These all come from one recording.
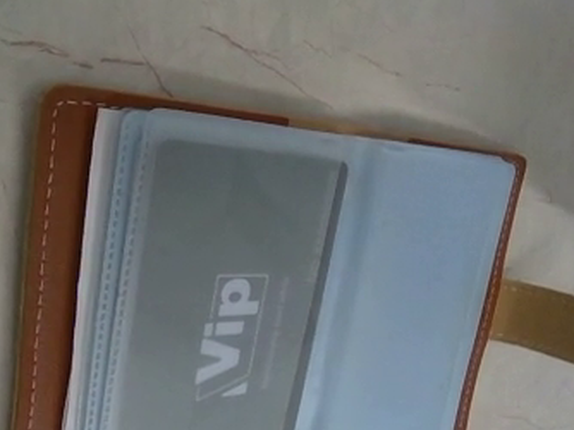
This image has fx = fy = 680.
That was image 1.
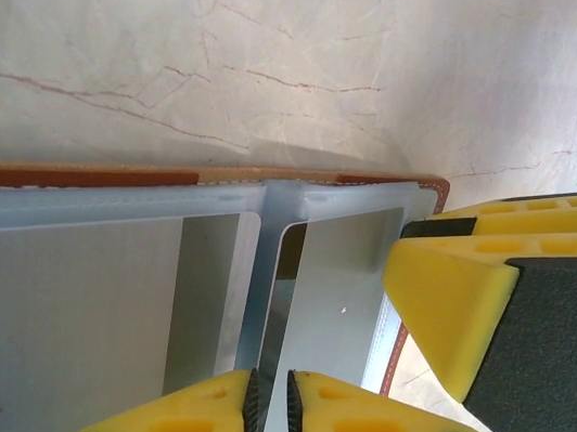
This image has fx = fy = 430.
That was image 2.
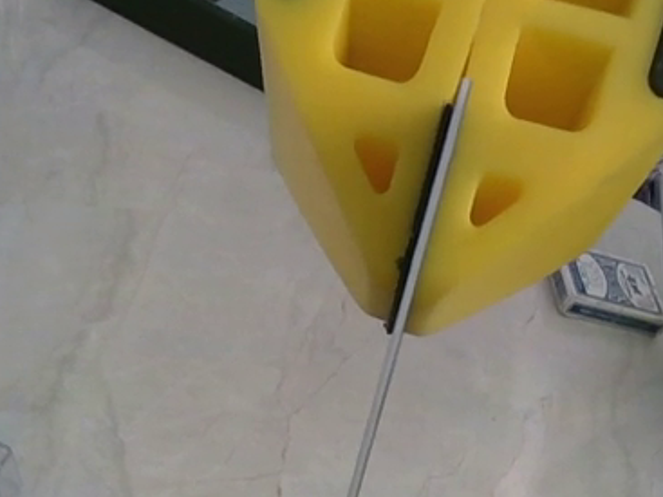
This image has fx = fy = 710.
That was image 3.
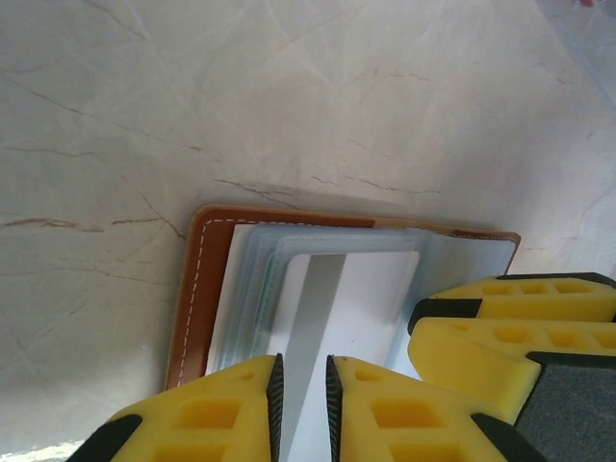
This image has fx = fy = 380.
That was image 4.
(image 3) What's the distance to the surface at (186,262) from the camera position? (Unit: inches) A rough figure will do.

17 inches.

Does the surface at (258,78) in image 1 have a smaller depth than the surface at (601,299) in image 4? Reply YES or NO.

NO.

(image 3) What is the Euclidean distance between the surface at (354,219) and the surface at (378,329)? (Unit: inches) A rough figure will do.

15 inches.

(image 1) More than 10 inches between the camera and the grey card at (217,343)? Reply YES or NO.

NO.

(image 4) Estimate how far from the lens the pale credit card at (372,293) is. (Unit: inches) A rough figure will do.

5 inches.

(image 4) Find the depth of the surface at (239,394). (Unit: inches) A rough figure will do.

3 inches.

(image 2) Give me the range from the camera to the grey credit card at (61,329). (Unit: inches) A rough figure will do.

3 inches.

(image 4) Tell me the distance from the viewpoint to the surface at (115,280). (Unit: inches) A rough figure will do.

3 inches.

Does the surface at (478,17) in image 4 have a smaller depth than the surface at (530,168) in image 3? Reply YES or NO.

NO.

